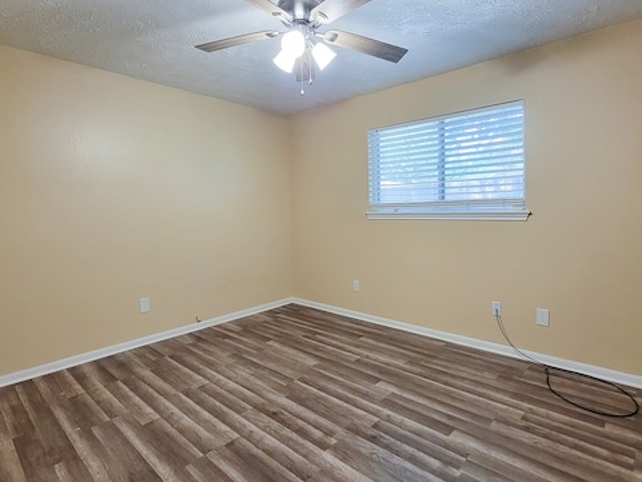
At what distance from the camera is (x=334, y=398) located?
2307 millimetres

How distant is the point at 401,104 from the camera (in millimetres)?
3282

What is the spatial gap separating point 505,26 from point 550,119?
79cm

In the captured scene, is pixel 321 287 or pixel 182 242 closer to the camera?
pixel 182 242

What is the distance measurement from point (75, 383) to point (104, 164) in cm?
171

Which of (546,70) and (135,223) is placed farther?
(135,223)

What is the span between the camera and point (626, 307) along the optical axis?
230 cm

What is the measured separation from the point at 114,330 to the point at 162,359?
56 cm

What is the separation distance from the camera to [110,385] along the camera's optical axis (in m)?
2.56

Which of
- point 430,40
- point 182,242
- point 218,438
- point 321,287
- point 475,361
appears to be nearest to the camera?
point 218,438

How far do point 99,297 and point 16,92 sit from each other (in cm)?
167

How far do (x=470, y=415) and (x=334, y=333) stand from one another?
1.56 m

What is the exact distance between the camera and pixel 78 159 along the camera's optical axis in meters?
2.82

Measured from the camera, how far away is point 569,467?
1.65 meters

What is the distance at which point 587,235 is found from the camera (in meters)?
2.40

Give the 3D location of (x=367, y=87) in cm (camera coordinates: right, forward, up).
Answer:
(47, 332, 155)

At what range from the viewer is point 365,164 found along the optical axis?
3655 mm

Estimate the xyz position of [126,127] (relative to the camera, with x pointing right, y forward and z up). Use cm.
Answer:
(-173, 305, 103)

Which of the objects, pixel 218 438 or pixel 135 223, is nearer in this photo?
pixel 218 438

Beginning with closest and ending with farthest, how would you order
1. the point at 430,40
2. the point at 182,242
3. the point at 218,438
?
1. the point at 218,438
2. the point at 430,40
3. the point at 182,242

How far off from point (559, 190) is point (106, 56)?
3582mm

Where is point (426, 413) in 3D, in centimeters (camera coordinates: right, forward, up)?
(63, 212, -101)

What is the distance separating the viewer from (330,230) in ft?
13.4
